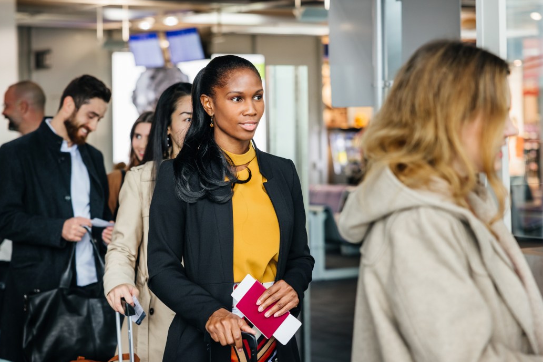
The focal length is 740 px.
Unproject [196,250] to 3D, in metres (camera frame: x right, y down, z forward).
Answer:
(-0.22, 0.20, 2.14)

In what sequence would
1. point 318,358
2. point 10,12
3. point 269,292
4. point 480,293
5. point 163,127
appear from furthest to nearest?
point 10,12 → point 318,358 → point 163,127 → point 269,292 → point 480,293

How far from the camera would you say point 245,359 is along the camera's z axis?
2.11 m

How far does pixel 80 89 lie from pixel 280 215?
1632mm

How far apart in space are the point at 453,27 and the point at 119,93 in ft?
35.2

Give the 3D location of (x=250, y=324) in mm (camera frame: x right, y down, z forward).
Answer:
(-63, 433, 2208)

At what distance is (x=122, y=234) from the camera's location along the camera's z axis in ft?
8.50

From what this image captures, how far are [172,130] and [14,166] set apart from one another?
92 centimetres

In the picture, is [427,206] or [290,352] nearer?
[427,206]

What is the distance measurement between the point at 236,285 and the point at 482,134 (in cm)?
94

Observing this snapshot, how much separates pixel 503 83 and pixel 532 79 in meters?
6.32

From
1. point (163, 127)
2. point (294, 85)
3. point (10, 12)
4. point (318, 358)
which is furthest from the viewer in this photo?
point (10, 12)

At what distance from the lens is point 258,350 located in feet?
6.94

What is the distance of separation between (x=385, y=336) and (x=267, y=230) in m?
0.80

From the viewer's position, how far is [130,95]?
1319 centimetres

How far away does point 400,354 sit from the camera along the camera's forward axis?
1.43 metres

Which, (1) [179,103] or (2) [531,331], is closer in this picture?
(2) [531,331]

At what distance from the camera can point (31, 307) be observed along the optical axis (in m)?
3.06

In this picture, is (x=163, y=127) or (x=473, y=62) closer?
(x=473, y=62)

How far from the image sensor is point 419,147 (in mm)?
1443

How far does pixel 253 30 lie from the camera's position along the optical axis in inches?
547

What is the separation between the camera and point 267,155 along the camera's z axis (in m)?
2.35

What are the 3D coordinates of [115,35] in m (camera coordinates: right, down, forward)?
(-2.86, -2.67, 13.60)
